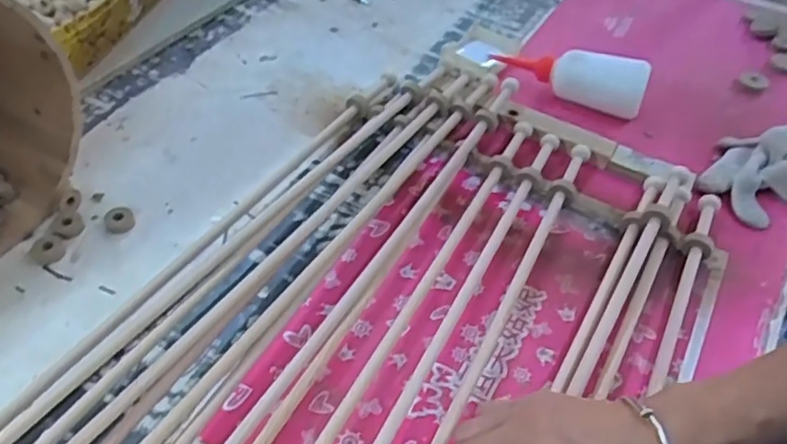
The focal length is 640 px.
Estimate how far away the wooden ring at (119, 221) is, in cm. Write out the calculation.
Edge pixels: (103, 220), (135, 220)
Real size ≈ 2.9 cm
Size in the image = 135 - 103 = 32 px
Distance from the camera = focal length · real size / size in the image = 640 · 2.9 / 32 = 58.0 cm
